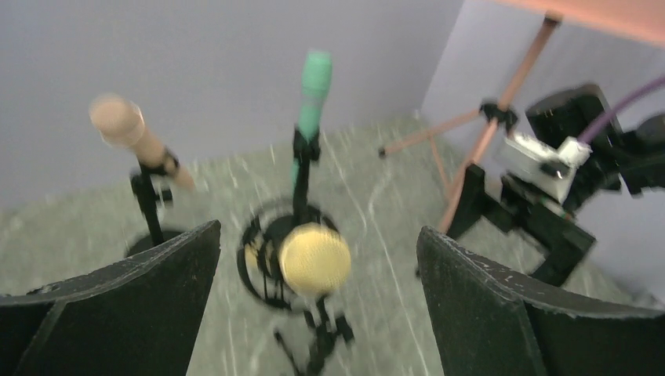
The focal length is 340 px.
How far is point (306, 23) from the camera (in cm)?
66.9
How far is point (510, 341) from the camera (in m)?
0.072
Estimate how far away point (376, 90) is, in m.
0.910
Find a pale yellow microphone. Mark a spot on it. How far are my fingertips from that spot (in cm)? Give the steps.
Where the fingertips would meet: at (317, 229), depth ≈ 14.9 cm
Pale yellow microphone: at (314, 254), depth ≈ 23.9 cm
Forward = object depth − fingertip depth = 23.9 − 14.9 = 9.0 cm
Right of the fingertips ≈ -0.6 cm
Down from the fingertips ≈ 2.8 cm
Distance = √(forward² + right² + down²) = √(9.0² + (-0.6)² + 2.8²) = 9.4 cm
